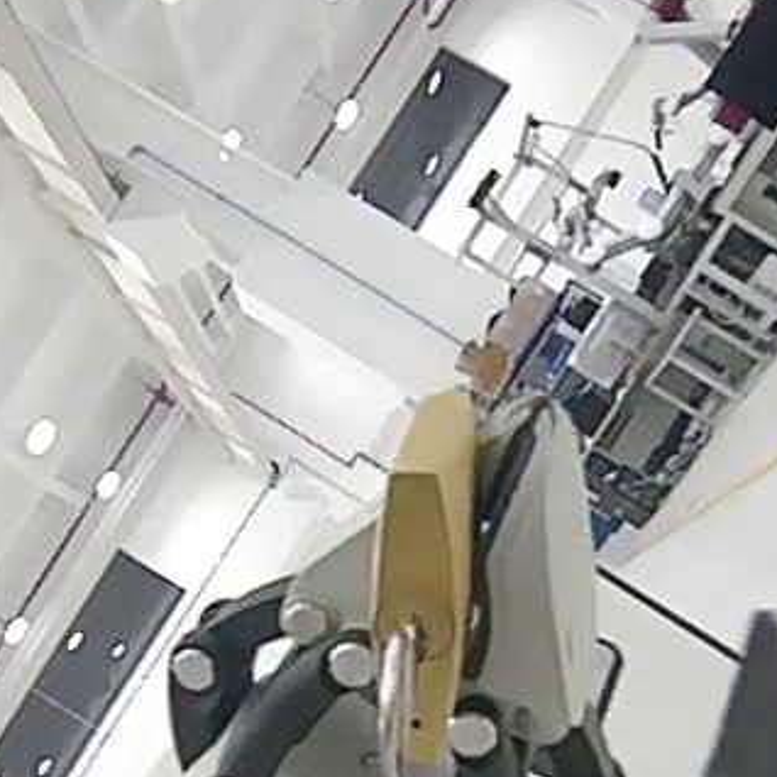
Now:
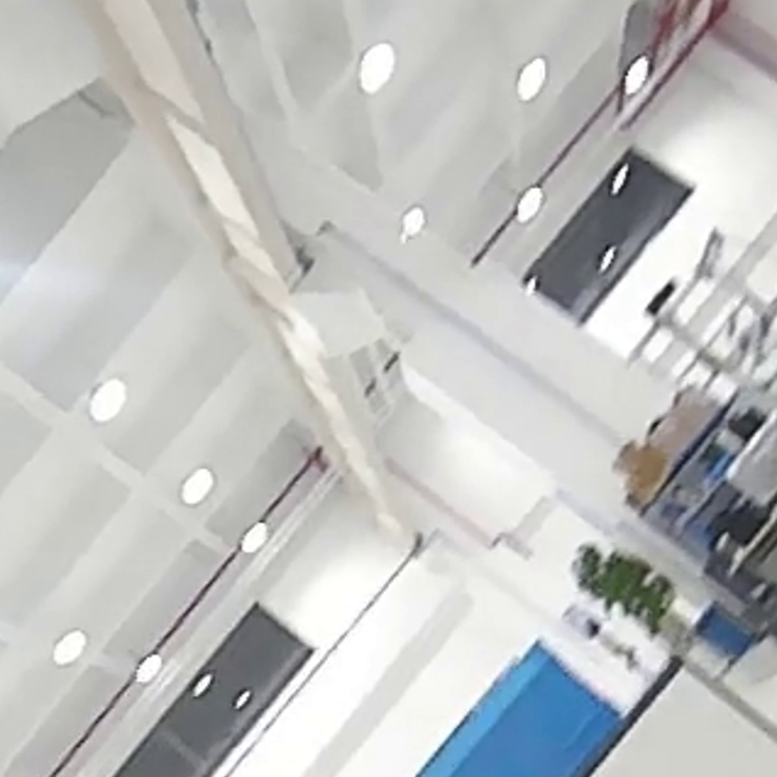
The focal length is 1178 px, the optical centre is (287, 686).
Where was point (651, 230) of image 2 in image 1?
[472, 131]
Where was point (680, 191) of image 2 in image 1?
[496, 88]
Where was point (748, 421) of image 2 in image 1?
[584, 307]
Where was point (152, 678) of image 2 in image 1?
[21, 639]
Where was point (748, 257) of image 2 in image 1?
[571, 146]
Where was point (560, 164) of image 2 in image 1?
[373, 70]
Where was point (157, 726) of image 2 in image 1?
[33, 688]
